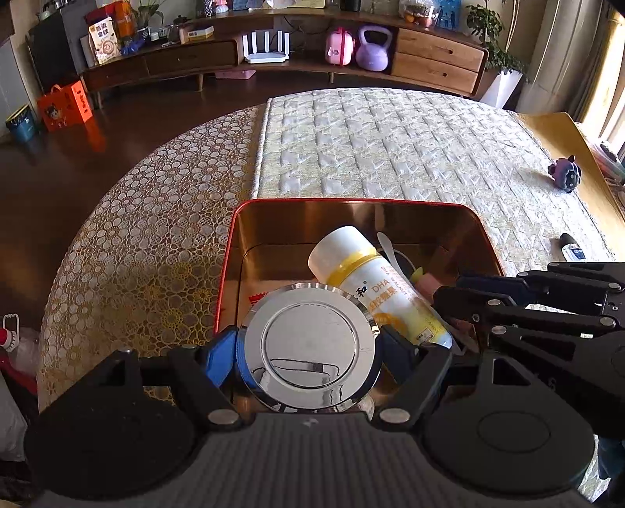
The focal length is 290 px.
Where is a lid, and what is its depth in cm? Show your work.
Location: (307, 353)
Edges: (237, 348), (375, 346)
Span in pixels = √((375 - 237)² + (348 - 346)²) = 138 px
True span ≈ 6.5 cm
Depth = focal length × true span / span in pixels = 290 × 6.5 / 138 = 13.7 cm
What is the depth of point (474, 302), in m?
0.14
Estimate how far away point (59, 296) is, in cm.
21.6
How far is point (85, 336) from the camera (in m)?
0.20
